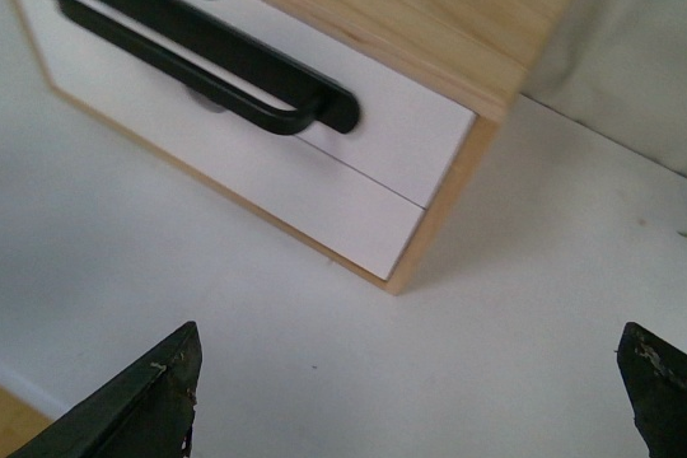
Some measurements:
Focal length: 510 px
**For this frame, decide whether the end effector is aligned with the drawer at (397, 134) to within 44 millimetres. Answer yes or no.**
Yes

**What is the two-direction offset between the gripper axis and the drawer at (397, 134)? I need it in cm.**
The sideways and vertical offset from the gripper's axis to the drawer at (397, 134) is 1.1 centimetres to the right and 2.3 centimetres down.

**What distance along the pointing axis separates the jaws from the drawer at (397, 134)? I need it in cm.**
Depth-wise, along the approach, the drawer at (397, 134) lies in front of the fingers by 17.6 centimetres.

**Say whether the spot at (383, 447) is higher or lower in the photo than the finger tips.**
In the photo, the spot at (383, 447) appears lower than the finger tips.

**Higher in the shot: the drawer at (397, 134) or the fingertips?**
In the shot, the drawer at (397, 134) appears higher than the fingertips.

